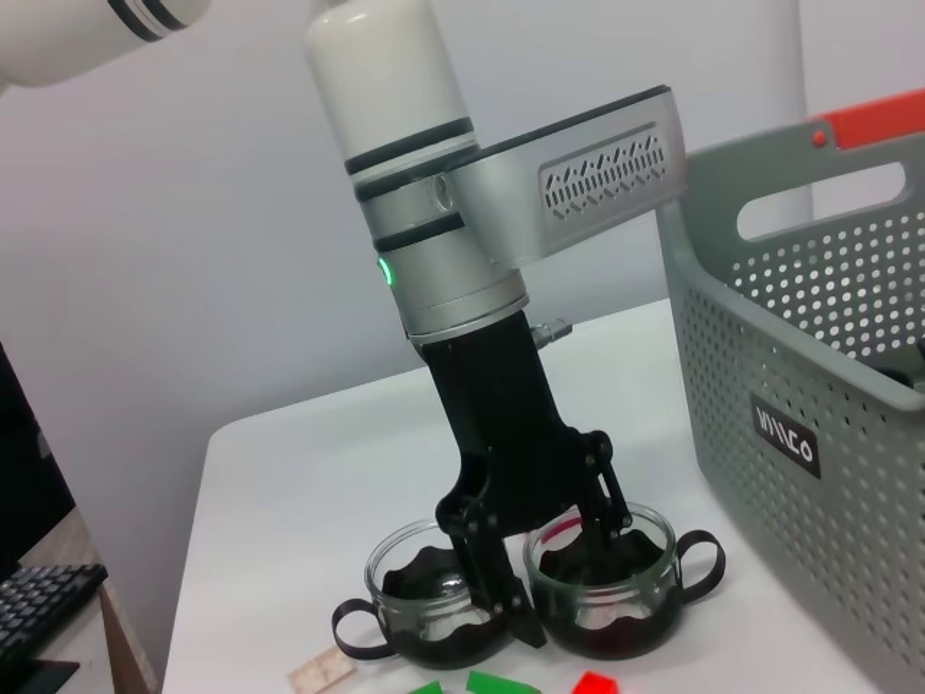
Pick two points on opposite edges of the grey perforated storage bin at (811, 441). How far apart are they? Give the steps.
Physical size ≈ 26.0 cm
Edge pixels: (792, 127), (792, 592)
Apparent size = 592 − 127 = 465 px
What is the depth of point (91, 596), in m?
0.931
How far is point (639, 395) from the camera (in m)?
0.656
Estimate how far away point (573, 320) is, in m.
0.864
